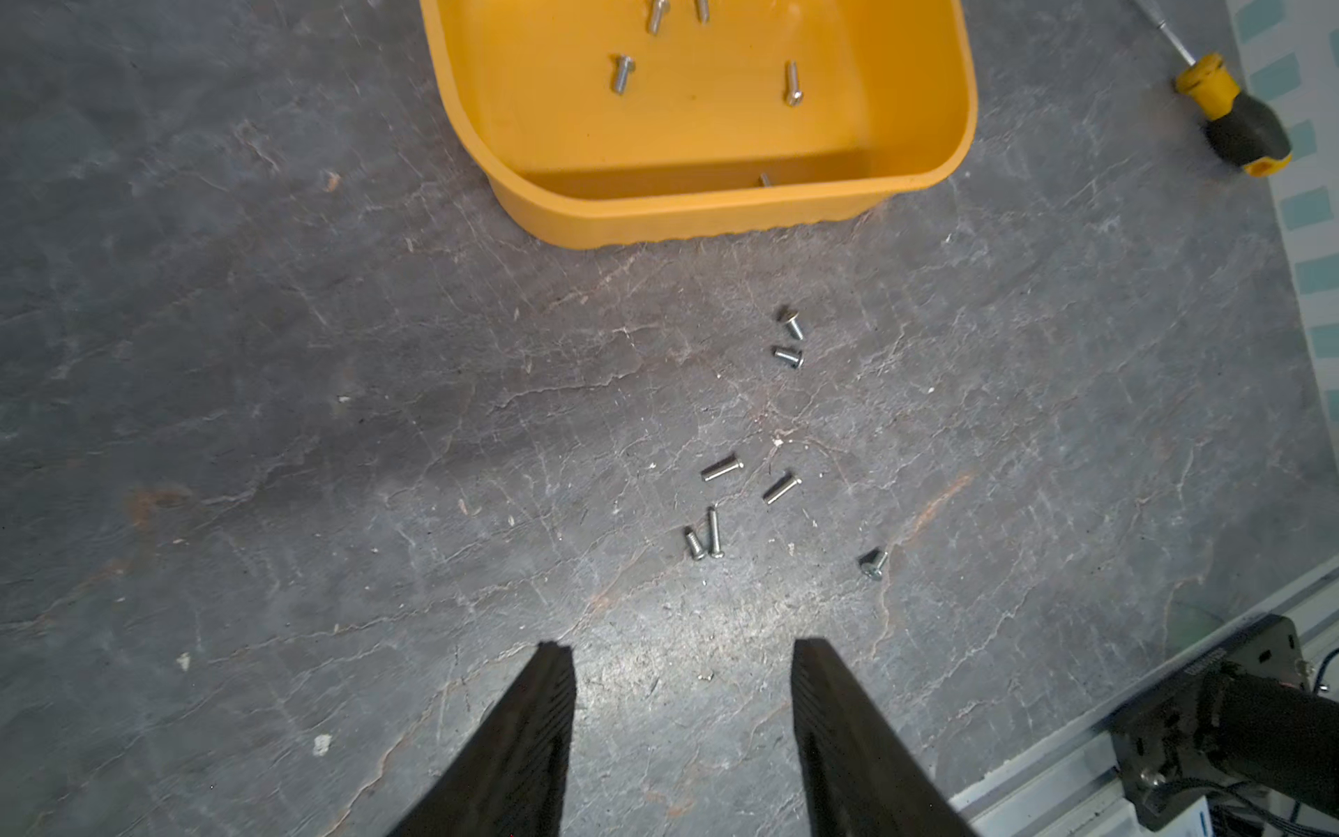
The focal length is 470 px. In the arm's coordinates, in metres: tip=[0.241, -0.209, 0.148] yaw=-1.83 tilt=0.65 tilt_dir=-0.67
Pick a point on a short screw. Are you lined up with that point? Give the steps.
Short screw: at (713, 524)
Where the gripper would land if lowered straight down: (593, 551)
Offset right in the picture: about 0.061 m
Offset up in the picture: about 0.010 m
Picture right, in the arm's axes = (cos(yaw), sin(yaw)) = (cos(-1.83), sin(-1.83)) = (-0.256, -0.967)
Picture up, in the arm's axes = (-sin(yaw), cos(yaw)) = (0.967, -0.256)
Move = offset right * picture right + offset up * picture up = 0.061 * (-0.256, -0.967) + 0.010 * (0.967, -0.256) = (-0.006, -0.062) m
Goal = tip + move = (0.241, -0.209) + (-0.006, -0.062) = (0.235, -0.271) m
Length of the move = sqrt((-0.006)^2 + (-0.062)^2) = 0.062 m
Lined up (within 0.02 m)? 0.062 >= 0.02, so no
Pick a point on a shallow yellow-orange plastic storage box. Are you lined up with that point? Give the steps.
Shallow yellow-orange plastic storage box: at (648, 164)
Where the gripper would land if lowered straight down: (593, 551)
Offset right in the picture: about 0.026 m
Offset up in the picture: about 0.185 m
Picture right, in the arm's axes = (cos(yaw), sin(yaw)) = (cos(-1.83), sin(-1.83)) = (-0.256, -0.967)
Picture up, in the arm's axes = (-sin(yaw), cos(yaw)) = (0.967, -0.256)
Move = offset right * picture right + offset up * picture up = 0.026 * (-0.256, -0.967) + 0.185 * (0.967, -0.256) = (0.172, -0.073) m
Goal = tip + move = (0.241, -0.209) + (0.172, -0.073) = (0.413, -0.282) m
Length of the move = sqrt(0.172^2 + (-0.073)^2) = 0.187 m
Lined up (within 0.02 m)? 0.187 >= 0.02, so no
